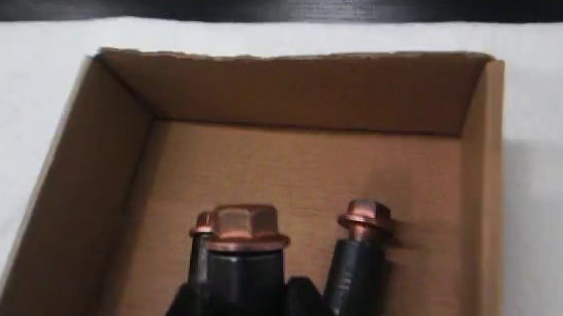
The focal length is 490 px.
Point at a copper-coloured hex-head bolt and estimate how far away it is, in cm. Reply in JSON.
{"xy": [243, 226], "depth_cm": 10.7}
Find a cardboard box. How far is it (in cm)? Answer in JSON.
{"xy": [166, 137], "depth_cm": 22.3}
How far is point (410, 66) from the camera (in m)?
0.157
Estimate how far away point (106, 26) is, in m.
0.259
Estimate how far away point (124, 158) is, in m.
0.212
